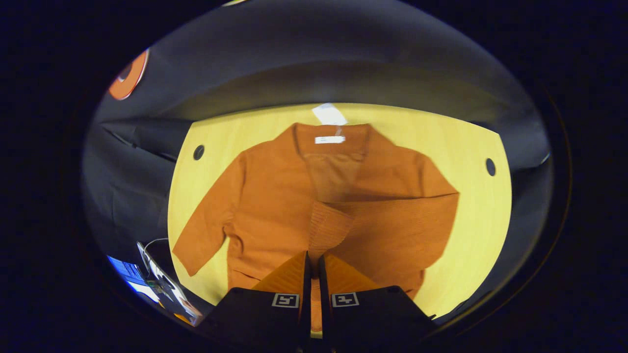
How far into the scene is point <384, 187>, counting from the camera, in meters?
Approx. 0.263 m.
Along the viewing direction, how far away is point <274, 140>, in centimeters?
Approx. 32.5 cm.
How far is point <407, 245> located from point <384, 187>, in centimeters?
Approx. 13.3 cm.
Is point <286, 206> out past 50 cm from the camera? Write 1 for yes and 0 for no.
0
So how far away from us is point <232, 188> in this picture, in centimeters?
Approx. 31.5 cm.
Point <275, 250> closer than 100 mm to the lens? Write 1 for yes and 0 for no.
0
